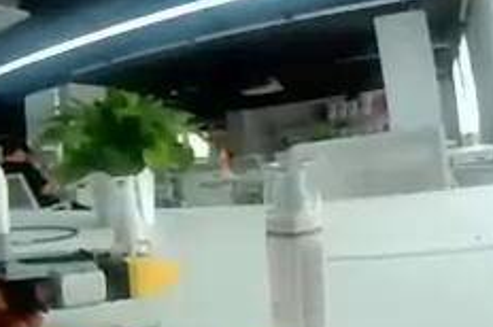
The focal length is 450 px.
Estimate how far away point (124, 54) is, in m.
4.921
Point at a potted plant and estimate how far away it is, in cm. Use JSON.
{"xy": [124, 136], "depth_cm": 93.4}
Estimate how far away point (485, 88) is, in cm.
389.5
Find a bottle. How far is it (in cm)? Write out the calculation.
Position in the image: (294, 226)
Opposite edges: (267, 257), (325, 254)
Size in the image = √((325 − 267)² + (257 − 254)²) = 58 px
Actual size ≈ 3.4 cm
Depth = focal length × actual size ÷ size in the image = 450 × 3.4 ÷ 58 = 26.4 cm
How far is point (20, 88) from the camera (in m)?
5.214
